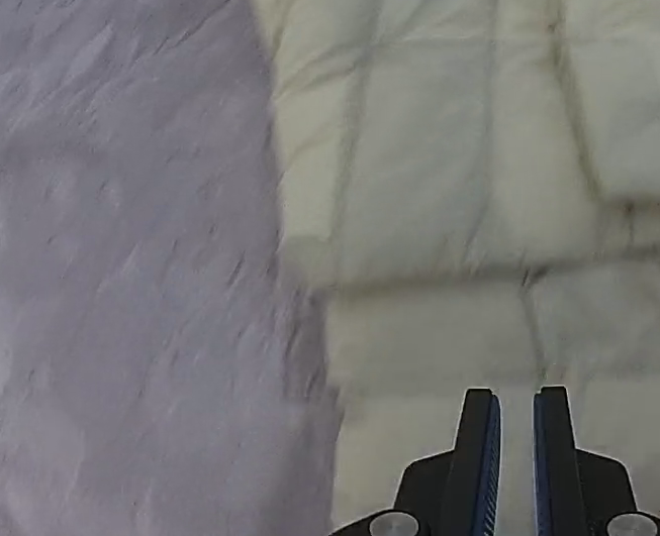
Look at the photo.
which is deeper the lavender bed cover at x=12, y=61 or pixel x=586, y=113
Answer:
The lavender bed cover at x=12, y=61 is deeper.
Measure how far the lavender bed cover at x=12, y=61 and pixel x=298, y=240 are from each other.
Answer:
~7.4 inches
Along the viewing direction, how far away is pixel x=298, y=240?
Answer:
7.3 inches or so.
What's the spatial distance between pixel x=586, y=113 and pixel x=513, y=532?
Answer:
Estimated: 4.8 inches.
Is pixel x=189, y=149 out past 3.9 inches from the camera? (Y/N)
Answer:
Y
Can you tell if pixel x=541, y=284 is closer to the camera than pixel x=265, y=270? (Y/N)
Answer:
Y
